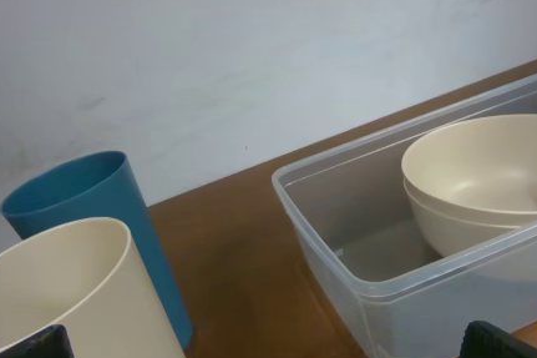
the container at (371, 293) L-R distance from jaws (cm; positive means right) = 5.7
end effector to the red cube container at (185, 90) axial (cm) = not in frame
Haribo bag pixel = not in view
